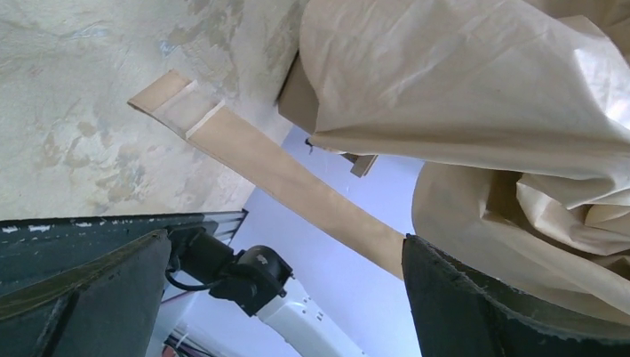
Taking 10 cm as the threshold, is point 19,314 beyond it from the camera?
no
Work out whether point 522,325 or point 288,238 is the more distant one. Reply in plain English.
Point 288,238 is more distant.
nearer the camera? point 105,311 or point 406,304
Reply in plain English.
Point 105,311 is closer to the camera.
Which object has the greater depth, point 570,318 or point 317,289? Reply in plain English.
Point 317,289 is deeper.
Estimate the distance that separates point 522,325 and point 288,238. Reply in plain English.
About 78.3 cm, straight-line.
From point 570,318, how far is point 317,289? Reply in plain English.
Approximately 78.1 cm.
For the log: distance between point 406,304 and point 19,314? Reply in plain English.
That's roughly 82.4 cm.
